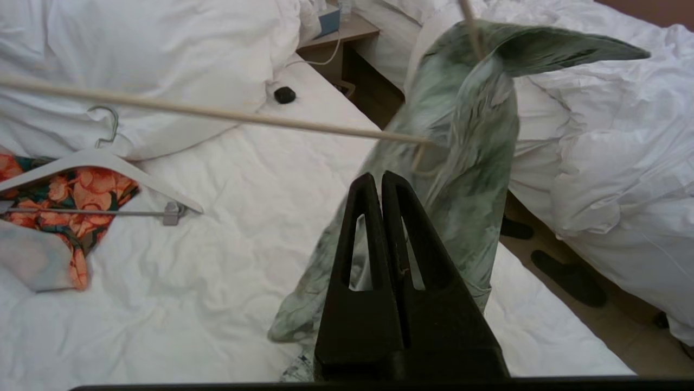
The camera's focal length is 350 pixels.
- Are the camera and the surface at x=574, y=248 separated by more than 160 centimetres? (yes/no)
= no
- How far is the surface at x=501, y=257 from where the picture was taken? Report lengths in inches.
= 27.7
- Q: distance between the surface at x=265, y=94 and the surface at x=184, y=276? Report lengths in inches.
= 21.0
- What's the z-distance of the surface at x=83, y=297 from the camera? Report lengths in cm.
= 59.8
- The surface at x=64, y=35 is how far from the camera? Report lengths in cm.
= 67.9
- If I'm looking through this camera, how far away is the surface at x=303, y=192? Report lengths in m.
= 0.781
